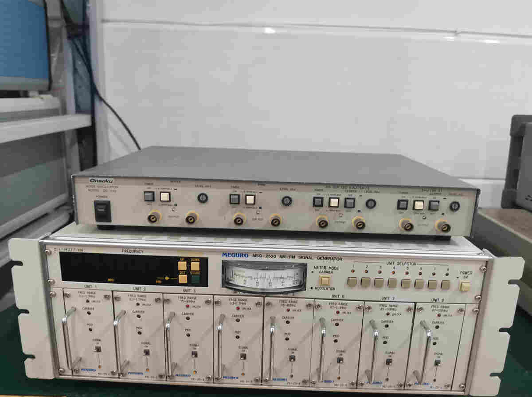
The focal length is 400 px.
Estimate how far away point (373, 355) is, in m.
0.381
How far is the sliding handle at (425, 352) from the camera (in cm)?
38.3
